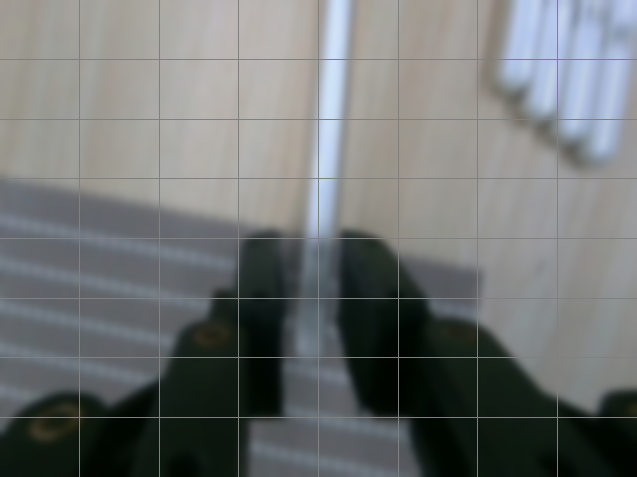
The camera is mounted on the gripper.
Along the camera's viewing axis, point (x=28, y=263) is 12 cm out.
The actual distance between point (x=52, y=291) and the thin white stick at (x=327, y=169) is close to 9 cm.
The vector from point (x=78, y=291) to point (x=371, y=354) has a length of 9 cm.
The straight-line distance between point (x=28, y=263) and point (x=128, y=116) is 5 cm.
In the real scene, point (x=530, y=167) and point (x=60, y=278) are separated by 14 cm, point to point.
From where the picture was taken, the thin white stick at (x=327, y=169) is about 12 cm away.
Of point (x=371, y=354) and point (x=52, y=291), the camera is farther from point (x=52, y=291).
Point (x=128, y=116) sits 12 cm from the camera.
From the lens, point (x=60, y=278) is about 12 cm away.
